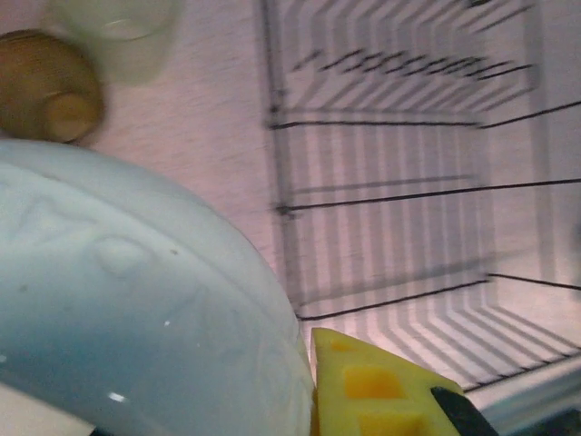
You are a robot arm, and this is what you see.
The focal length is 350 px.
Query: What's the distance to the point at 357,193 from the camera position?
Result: Its depth is about 38.3 cm.
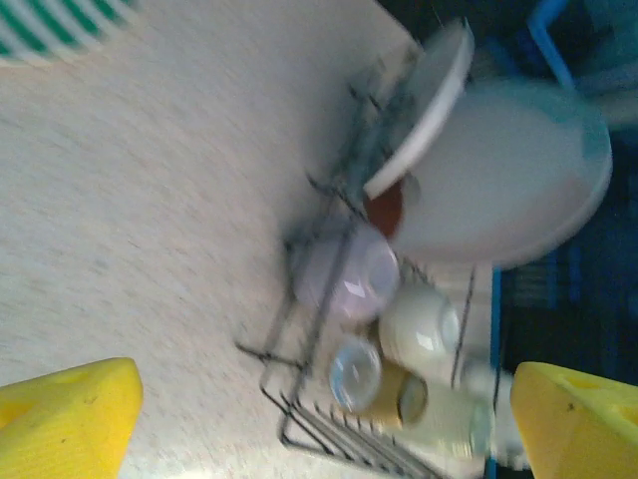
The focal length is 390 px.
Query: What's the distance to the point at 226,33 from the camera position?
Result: Its depth is about 36.5 cm.
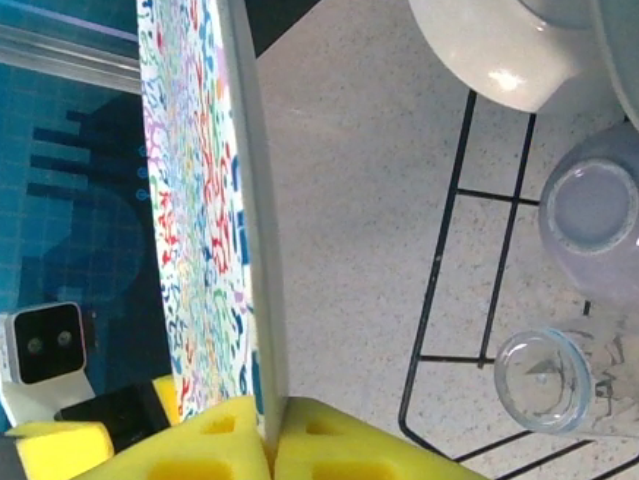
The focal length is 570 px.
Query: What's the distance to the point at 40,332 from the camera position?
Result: Its depth is about 31.3 cm.
